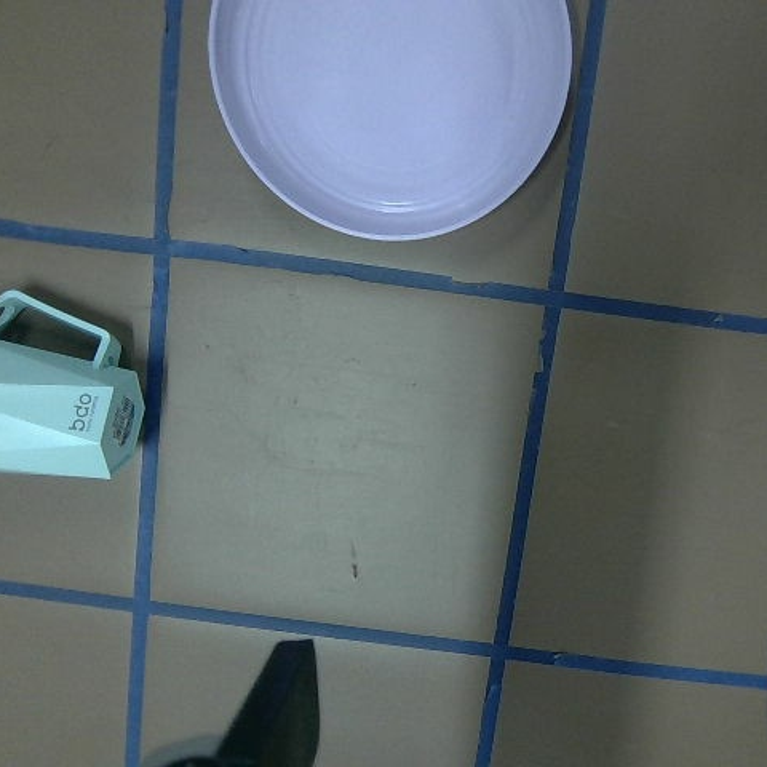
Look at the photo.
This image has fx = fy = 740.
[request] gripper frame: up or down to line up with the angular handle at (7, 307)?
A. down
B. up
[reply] B
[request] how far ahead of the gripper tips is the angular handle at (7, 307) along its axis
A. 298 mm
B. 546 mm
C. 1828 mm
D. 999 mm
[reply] A
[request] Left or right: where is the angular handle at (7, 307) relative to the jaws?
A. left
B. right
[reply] A
